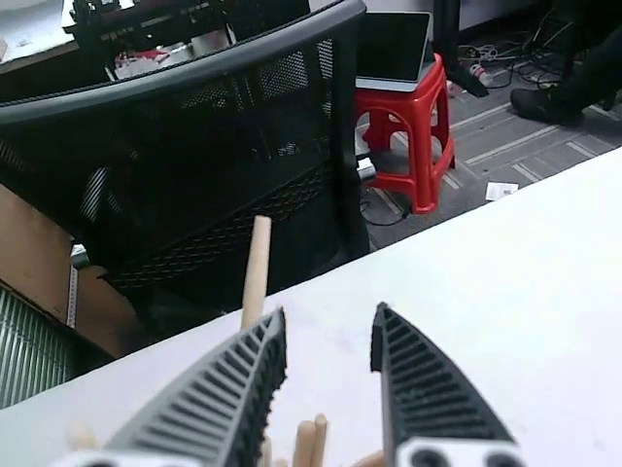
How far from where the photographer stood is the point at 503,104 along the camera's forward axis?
1916mm

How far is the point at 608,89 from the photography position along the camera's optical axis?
161.5cm

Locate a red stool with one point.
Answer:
(409, 126)

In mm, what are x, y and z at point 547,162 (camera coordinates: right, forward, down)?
(869, 1625, -268)

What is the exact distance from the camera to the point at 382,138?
1723 mm

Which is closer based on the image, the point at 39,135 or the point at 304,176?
the point at 39,135

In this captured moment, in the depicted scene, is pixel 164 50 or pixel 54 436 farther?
pixel 164 50

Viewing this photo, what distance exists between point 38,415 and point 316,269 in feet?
1.595

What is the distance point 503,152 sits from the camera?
5.611 feet

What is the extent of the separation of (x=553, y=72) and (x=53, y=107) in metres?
2.133

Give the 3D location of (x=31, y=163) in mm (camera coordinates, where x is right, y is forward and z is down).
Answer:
(-323, 507, -83)

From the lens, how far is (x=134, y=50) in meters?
1.109

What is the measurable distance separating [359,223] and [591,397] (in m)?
0.498

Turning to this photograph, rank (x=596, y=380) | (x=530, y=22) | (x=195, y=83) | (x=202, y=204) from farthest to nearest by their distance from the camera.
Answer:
1. (x=530, y=22)
2. (x=202, y=204)
3. (x=195, y=83)
4. (x=596, y=380)

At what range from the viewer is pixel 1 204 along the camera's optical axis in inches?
42.01

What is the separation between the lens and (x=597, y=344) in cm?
32.9

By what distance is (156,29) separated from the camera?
110.6 centimetres

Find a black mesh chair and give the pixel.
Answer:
[193, 165]

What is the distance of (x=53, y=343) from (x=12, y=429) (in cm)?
76.5
